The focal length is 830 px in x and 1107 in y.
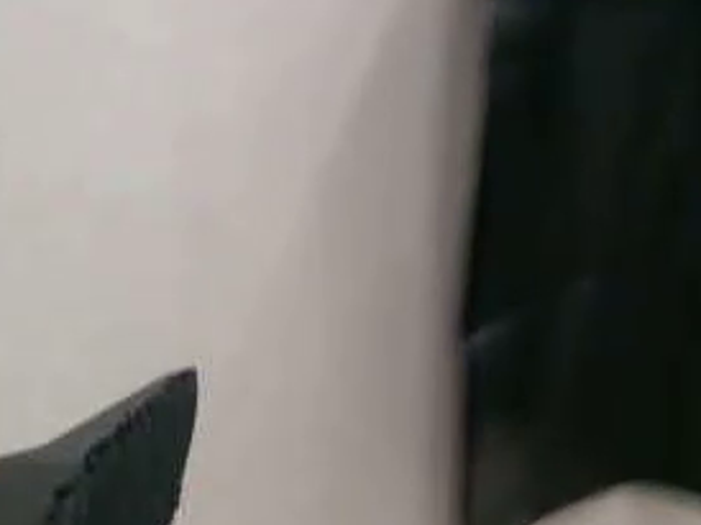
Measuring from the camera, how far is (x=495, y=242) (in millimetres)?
417

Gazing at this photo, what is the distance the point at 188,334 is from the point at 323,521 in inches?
4.62

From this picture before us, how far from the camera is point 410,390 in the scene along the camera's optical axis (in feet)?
1.623

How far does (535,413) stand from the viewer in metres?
0.473

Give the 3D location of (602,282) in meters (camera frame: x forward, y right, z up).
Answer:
(0.486, 0.152, -0.009)

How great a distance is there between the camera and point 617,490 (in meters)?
0.543

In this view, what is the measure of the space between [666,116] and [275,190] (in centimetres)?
22.4

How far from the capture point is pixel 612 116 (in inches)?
18.05

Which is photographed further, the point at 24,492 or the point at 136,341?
the point at 136,341

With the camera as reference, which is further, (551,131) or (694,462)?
(694,462)

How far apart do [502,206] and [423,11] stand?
0.321 feet

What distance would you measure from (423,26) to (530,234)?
0.103 metres

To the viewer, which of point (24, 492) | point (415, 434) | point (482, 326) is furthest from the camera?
point (415, 434)

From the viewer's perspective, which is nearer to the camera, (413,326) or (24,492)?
(24,492)

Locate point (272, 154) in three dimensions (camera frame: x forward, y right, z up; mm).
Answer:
(456, -39, 41)

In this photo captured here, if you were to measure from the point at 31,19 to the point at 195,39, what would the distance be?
0.074 metres

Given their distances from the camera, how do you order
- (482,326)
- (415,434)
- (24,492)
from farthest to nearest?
(415,434)
(482,326)
(24,492)

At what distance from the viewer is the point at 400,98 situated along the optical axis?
0.466m

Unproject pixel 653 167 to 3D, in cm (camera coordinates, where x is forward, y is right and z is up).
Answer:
(47.6, 17.8, 4.2)

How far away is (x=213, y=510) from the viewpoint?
479 millimetres

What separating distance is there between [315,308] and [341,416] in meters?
0.052

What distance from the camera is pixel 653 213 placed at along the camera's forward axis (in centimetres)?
48.4

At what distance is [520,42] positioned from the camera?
412mm
